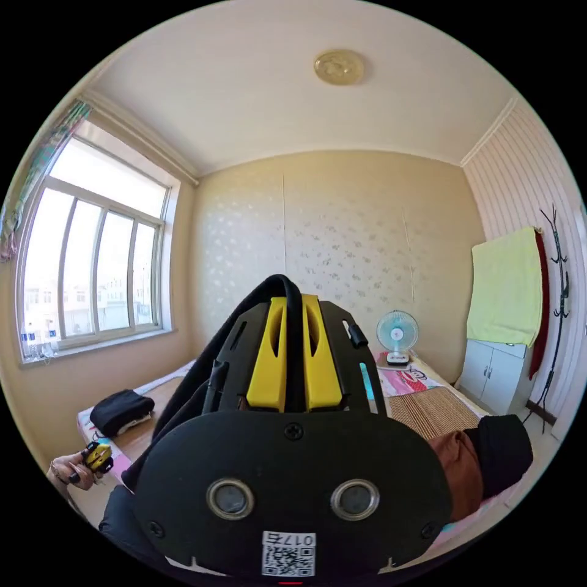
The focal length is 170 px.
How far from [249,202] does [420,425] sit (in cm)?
301.2

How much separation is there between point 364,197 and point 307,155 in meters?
1.109

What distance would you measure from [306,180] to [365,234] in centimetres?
113.5

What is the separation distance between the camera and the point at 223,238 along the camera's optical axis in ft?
7.625

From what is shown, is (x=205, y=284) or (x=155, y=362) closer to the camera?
(x=155, y=362)

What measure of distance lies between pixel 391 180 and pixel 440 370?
106.89 inches

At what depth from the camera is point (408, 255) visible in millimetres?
1846

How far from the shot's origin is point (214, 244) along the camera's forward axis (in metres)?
2.351

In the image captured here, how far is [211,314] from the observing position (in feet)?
7.719

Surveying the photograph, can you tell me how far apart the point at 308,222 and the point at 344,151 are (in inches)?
53.50

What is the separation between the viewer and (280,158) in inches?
84.32

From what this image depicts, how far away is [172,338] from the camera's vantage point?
6.707ft

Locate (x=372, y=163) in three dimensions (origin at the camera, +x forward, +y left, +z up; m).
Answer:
(1.861, -1.128, 1.957)

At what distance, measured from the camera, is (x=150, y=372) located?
5.185 feet

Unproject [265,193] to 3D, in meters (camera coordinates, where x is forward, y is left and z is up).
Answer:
(2.196, 0.413, 1.535)

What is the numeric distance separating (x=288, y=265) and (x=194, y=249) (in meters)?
1.583

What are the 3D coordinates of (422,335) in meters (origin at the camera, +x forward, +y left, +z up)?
(1.817, -1.660, -0.454)

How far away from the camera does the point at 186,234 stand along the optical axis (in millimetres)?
2372

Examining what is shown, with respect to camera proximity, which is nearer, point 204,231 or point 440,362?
point 440,362

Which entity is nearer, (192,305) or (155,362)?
(155,362)

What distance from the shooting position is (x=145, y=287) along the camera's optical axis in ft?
6.181
